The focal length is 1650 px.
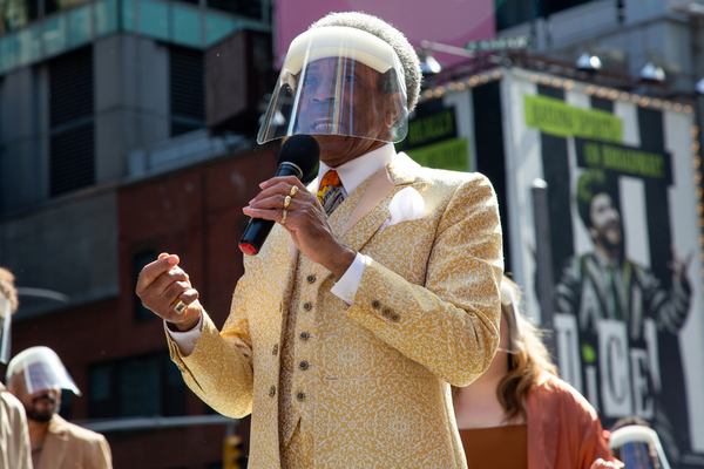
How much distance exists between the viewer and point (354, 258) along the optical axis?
11.2 feet

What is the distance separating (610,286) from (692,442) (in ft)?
9.35

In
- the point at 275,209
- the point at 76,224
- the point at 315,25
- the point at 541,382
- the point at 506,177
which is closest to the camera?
the point at 275,209

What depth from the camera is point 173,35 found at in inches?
1625

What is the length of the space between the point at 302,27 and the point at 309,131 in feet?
78.2

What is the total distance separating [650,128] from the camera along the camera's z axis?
27600mm

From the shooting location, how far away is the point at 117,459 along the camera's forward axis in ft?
123

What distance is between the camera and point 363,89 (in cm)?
375

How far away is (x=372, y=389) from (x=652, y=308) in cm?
2322

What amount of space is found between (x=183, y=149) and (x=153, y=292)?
3503 cm

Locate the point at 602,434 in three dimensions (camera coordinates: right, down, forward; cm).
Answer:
(98, 78, 645)

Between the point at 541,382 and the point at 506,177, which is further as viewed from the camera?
the point at 506,177

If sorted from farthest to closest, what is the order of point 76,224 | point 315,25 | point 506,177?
point 76,224
point 506,177
point 315,25

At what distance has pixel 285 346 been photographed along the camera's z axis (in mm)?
3737

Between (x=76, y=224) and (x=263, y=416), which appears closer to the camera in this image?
(x=263, y=416)

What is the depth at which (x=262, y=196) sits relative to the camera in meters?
3.19

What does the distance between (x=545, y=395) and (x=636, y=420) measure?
13.6ft

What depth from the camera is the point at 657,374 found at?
25.7 meters

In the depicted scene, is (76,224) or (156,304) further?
(76,224)

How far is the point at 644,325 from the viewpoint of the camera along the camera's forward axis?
85.1ft

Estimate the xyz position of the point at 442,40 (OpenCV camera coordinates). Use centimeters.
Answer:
(138, -295, 2503)

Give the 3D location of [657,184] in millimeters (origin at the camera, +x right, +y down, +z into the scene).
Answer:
(5064, -826, 27326)

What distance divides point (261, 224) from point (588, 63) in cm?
2319
